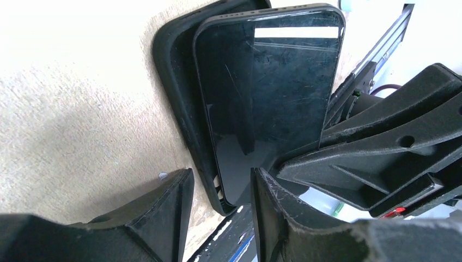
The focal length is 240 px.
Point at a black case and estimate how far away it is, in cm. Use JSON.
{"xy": [172, 43], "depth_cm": 10.1}
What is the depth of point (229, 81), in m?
0.114
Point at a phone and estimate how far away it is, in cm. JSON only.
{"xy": [267, 51], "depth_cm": 10.8}
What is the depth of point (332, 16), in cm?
10.2
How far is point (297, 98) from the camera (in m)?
0.128
